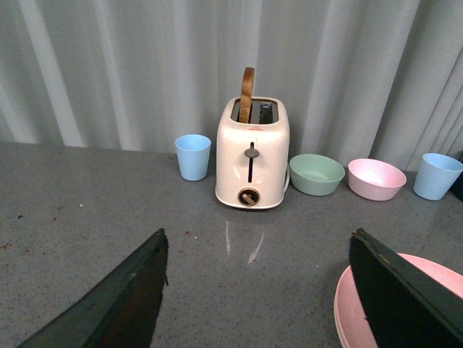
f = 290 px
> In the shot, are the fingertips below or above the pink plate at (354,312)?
Above.
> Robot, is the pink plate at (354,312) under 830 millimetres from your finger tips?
Yes.
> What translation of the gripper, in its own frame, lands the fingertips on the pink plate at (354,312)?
Right: 151 millimetres / down: 266 millimetres / forward: 156 millimetres.
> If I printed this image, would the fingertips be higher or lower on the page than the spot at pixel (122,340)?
Higher.
